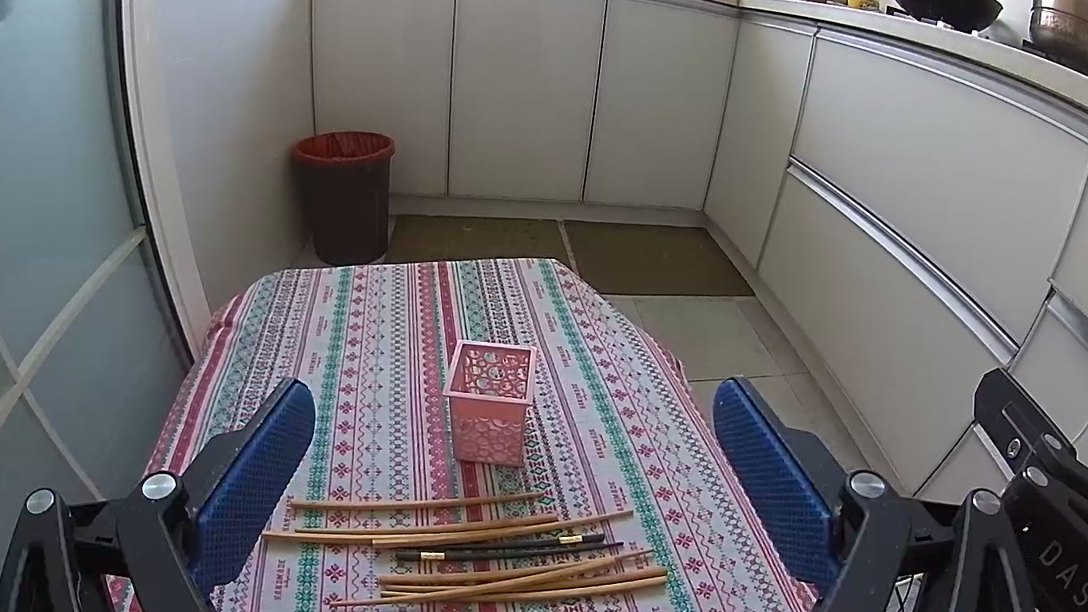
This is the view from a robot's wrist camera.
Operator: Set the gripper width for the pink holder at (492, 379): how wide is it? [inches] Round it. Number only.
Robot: 3
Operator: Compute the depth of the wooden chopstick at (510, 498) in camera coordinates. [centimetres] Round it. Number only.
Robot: 42
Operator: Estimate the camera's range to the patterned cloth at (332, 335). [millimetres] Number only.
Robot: 601
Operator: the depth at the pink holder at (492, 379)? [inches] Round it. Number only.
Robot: 19
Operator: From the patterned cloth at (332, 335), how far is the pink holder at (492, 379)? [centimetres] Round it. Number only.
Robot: 25
